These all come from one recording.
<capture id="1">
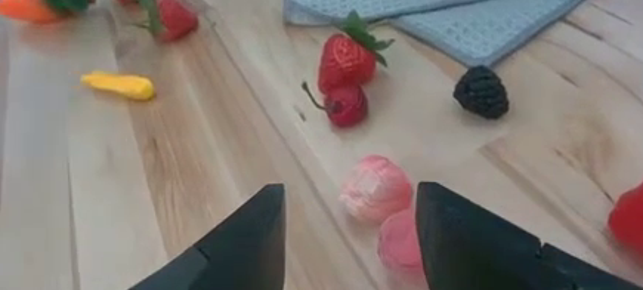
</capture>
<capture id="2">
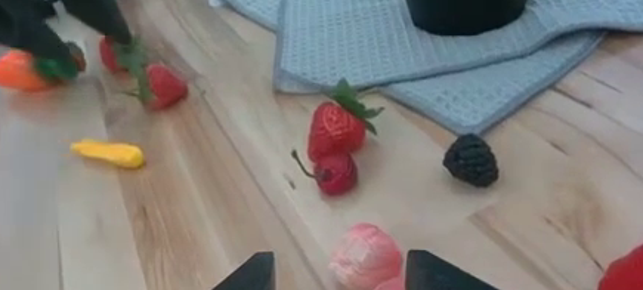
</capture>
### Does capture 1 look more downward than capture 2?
Yes.

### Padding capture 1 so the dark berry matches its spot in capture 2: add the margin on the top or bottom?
Top.

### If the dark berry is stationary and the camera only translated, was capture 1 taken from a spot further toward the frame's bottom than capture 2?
Yes.

